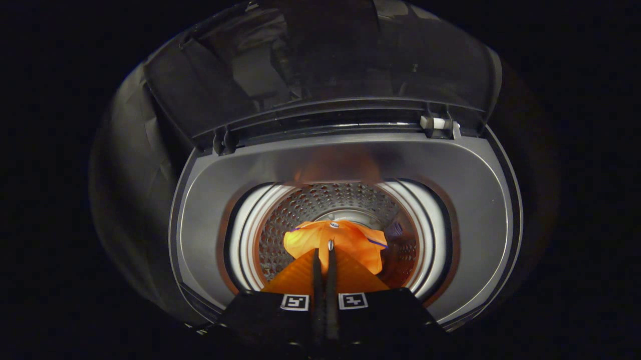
pixel [199, 123] depth (from camera): 0.121 metres
depth to pixel [408, 119]: 0.110 metres
pixel [276, 143] depth (from camera): 0.127 metres
camera depth of the grey top-loading washing machine at pixel [210, 200]: 0.145 metres
camera range to pixel [207, 153]: 0.146 metres
pixel [360, 123] observed depth: 0.118 metres
